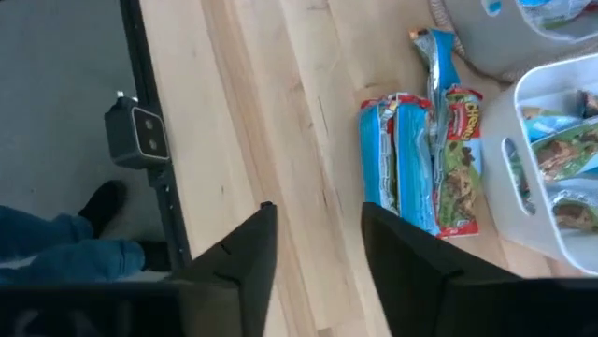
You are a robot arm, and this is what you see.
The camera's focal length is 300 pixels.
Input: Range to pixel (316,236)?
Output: 0.275 metres.
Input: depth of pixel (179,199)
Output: Pixel (179,199) sits about 0.286 metres away.
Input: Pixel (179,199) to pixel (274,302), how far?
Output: Roughly 0.128 metres.
